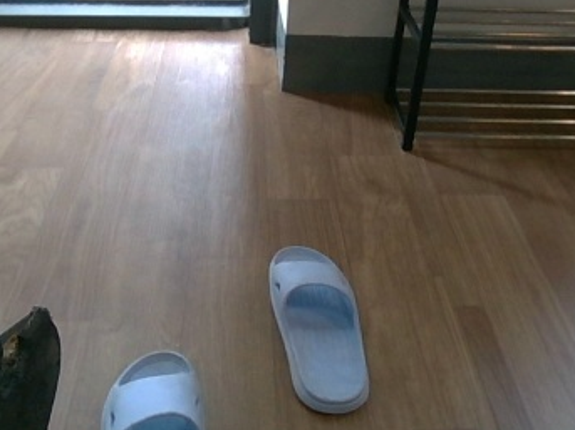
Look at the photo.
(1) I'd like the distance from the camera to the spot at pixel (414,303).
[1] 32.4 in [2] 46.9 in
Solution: 1
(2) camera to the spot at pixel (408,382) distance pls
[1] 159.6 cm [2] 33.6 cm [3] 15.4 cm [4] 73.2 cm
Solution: 4
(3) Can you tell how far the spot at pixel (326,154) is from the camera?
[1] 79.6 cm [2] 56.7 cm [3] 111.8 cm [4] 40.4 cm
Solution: 3
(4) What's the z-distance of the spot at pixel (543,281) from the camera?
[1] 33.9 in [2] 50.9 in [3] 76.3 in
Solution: 1
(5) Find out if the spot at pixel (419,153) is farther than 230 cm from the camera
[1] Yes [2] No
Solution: 2
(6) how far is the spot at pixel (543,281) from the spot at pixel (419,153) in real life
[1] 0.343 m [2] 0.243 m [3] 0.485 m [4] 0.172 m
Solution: 1
